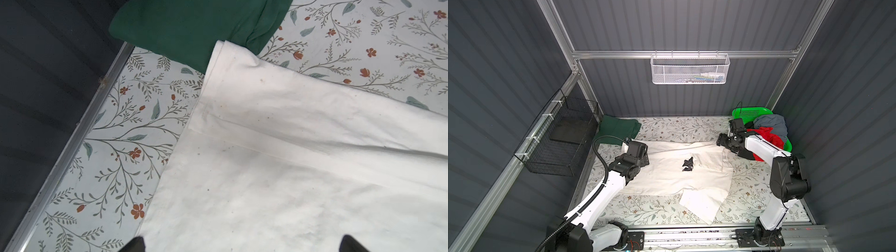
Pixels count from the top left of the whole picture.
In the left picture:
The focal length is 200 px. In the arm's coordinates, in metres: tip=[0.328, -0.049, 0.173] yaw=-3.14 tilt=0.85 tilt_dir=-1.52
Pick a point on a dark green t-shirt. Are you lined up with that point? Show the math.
Dark green t-shirt: at (197, 11)
Going straight down, the gripper lands at: (246, 232)
Gap right in the picture ≈ -0.070 m
Gap up in the picture ≈ 0.295 m
Picture right, in the arm's axes = (cos(yaw), sin(yaw)) = (cos(-3.14), sin(-3.14)) = (-1.000, -0.002)
Picture up, in the arm's axes = (-sin(yaw), cos(yaw)) = (0.002, -1.000)
Move = gap right × picture right + gap up × picture up = -0.070 × (-1.000, -0.002) + 0.295 × (0.002, -1.000) = (0.071, -0.295) m
New position = tip + move = (0.328, -0.049) + (0.071, -0.295) = (0.399, -0.344) m
Length of the move = √(0.071² + (-0.295)²) = 0.303 m
Lined up (within 0.02 m)? 0.303 ≥ 0.02, so no
